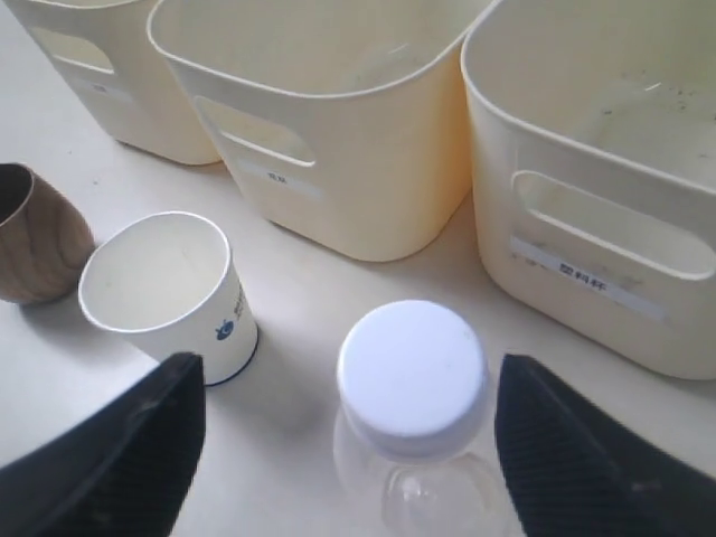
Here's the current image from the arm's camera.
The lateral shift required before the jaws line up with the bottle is 1.5cm right.
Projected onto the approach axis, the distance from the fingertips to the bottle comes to 1.5cm.
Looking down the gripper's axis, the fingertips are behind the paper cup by 19.6cm.
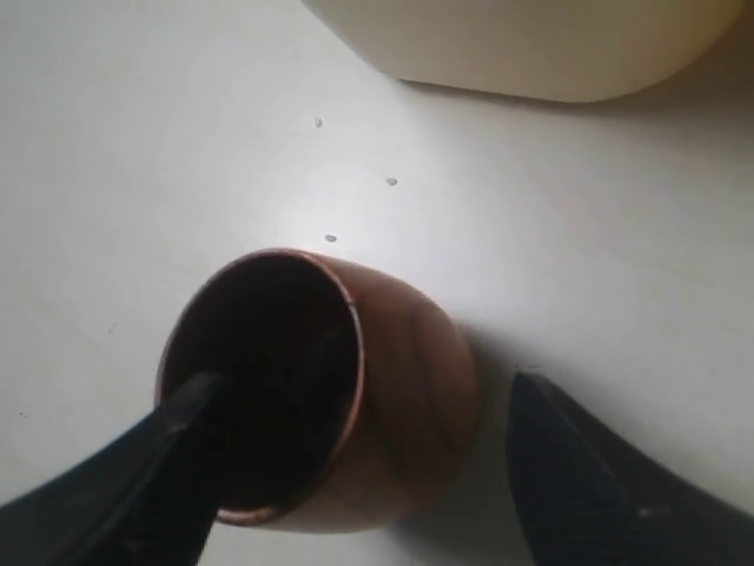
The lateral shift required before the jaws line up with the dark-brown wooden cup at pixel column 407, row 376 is 0.8cm right.
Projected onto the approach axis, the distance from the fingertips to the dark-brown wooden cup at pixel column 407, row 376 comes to 1.9cm.
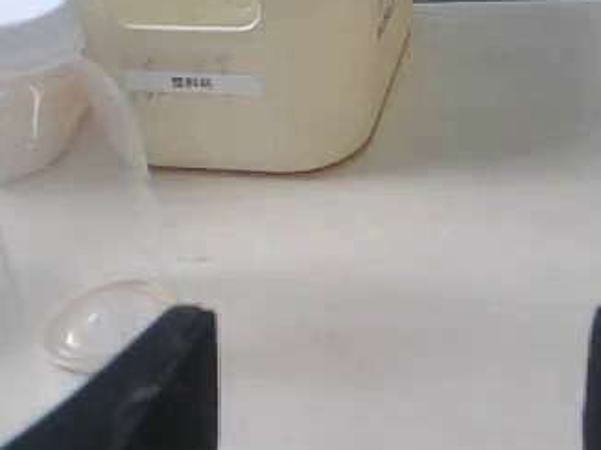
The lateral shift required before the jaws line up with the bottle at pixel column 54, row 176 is 12.5cm left.
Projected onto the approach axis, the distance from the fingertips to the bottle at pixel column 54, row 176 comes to 20.2cm.
